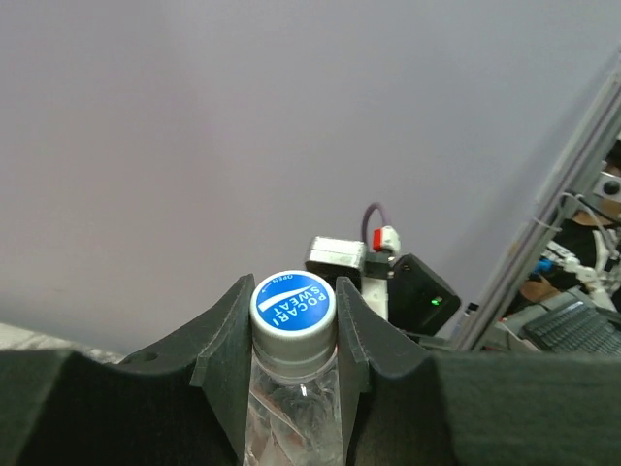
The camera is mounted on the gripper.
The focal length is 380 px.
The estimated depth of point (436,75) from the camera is fifty-six centimetres.
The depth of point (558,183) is sixty-two centimetres.
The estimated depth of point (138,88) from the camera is fifty-eight centimetres.
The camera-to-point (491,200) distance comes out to sixty-five centimetres.
